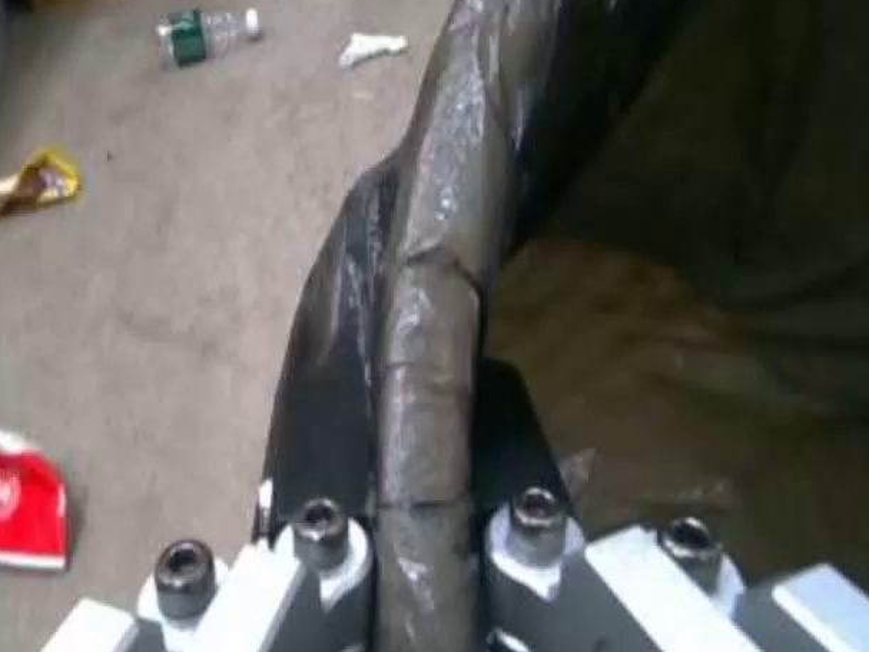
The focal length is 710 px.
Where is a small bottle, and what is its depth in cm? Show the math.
Position in the image: (195, 37)
Edges: (160, 44), (260, 22)
Size in pixels = sqrt((260 - 160)^2 + (44 - 22)^2) = 102 px
Real size ≈ 16.7 cm
Depth = focal length * real size / size in pixels = 710 * 16.7 / 102 = 116.2 cm
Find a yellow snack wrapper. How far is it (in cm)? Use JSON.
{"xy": [46, 181], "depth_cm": 101.0}
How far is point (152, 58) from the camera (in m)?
1.232
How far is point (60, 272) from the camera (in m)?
0.918
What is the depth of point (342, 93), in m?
1.074
